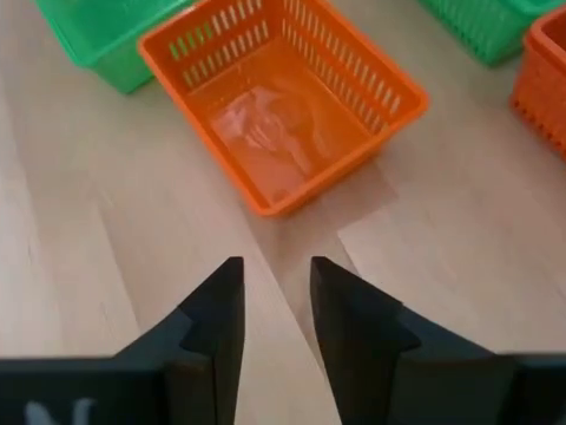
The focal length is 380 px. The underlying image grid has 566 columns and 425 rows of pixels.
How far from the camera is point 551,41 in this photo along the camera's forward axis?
0.683ft

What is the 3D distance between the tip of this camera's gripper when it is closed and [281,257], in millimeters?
136

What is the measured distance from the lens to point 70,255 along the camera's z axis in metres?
0.260

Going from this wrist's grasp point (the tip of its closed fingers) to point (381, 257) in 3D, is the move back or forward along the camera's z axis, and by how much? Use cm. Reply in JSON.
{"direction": "forward", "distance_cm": 13.0}

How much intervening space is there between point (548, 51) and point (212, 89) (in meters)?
0.212

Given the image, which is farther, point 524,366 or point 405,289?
point 405,289

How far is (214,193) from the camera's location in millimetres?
266

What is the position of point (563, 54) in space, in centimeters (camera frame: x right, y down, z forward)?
(14.1, -8.0, 20.4)

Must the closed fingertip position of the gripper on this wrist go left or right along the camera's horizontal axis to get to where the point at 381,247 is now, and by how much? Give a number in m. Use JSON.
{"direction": "right", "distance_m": 0.059}

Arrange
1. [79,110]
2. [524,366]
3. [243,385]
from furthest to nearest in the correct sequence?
[79,110]
[243,385]
[524,366]

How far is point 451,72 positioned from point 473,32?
0.028 meters

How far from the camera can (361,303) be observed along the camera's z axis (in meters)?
0.076

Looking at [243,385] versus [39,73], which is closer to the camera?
[243,385]

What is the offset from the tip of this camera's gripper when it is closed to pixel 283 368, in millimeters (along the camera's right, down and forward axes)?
(-1, 73, 113)

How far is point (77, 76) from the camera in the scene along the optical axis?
1.046ft

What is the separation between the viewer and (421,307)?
227 mm

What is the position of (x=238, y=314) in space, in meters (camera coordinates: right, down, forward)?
(-0.009, 0.020, 0.073)

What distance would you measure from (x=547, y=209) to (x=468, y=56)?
122 millimetres

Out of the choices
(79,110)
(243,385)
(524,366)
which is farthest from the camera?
(79,110)

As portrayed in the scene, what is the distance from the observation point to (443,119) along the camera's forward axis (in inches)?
10.58

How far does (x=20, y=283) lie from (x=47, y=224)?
0.151 ft

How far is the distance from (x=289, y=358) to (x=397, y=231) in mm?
102

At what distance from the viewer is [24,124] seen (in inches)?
12.07

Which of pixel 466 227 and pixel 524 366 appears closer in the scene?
pixel 524 366

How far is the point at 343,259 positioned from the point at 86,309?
0.174 metres

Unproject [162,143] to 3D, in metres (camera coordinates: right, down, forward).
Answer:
(-0.093, -0.053, 0.285)

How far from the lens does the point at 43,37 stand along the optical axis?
338mm
